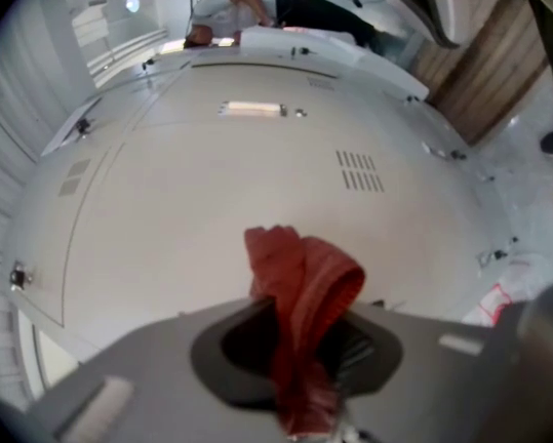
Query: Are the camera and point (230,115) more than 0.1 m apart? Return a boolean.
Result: True
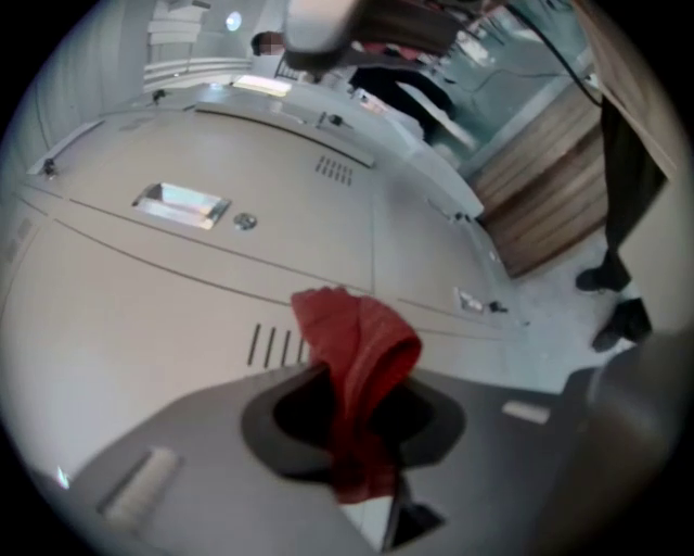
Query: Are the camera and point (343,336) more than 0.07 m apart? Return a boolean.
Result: True
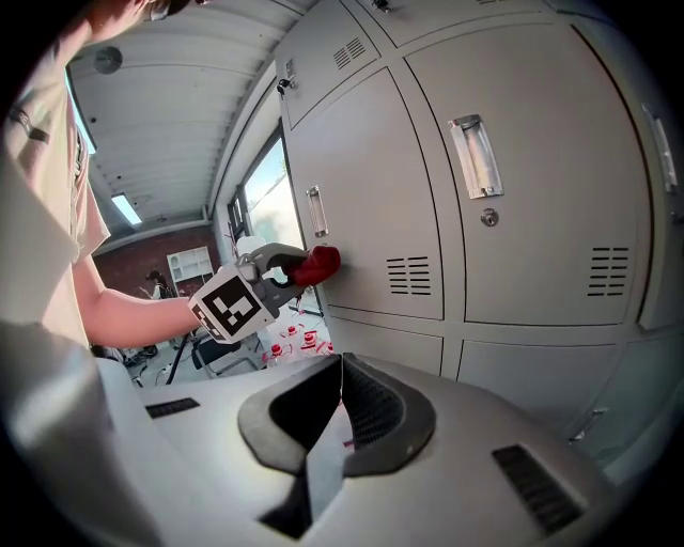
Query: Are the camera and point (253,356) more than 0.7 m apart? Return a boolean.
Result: True
